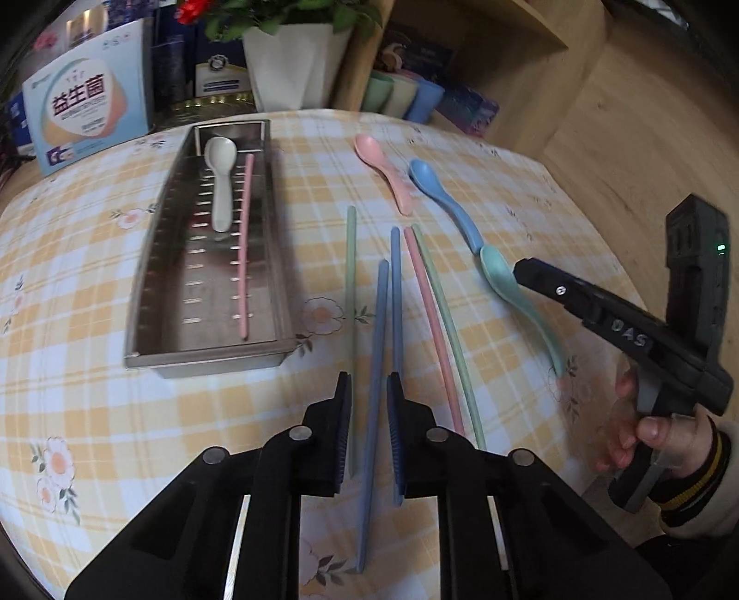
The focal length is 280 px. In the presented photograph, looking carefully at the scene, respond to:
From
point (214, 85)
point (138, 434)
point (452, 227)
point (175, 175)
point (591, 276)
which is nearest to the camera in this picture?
point (138, 434)

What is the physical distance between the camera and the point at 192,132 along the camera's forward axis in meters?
0.226

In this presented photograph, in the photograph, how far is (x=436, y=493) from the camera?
0.208 feet

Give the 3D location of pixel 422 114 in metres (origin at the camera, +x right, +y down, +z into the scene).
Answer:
(0.115, -0.405, 0.493)

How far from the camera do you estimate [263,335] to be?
0.177 meters

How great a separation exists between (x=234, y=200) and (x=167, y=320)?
13.3 cm

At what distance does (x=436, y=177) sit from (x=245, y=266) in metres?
0.249

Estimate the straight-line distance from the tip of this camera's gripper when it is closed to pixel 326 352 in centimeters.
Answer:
5.8

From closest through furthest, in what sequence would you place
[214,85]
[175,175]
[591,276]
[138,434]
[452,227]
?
[138,434], [175,175], [452,227], [591,276], [214,85]

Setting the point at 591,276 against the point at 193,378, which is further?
the point at 591,276

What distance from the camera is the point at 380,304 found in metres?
0.212

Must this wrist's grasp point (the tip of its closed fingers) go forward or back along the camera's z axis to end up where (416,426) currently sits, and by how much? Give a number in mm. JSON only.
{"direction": "back", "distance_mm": 48}

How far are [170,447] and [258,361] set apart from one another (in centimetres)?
8.0

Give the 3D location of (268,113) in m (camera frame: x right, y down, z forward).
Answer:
(-0.151, -0.294, 0.341)

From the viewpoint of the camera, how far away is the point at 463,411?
7.17 inches

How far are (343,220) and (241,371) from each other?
0.528 ft

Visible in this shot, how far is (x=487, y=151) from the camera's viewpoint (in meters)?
0.497

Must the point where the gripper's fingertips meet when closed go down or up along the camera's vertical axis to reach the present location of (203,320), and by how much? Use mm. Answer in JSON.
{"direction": "up", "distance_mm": 26}

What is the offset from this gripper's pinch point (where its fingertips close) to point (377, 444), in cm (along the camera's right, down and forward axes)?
(0.6, 4.8, 2.7)

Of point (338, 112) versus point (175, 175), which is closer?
point (175, 175)

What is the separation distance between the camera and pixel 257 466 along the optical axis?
6.1cm

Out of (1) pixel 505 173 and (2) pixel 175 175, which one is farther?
(1) pixel 505 173

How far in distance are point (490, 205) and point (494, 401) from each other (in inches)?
10.82

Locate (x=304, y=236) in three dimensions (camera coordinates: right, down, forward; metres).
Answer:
(-0.054, -0.060, 0.231)

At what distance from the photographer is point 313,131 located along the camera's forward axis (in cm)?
33.8

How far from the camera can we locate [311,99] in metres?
0.358

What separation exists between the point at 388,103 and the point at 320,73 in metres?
0.170
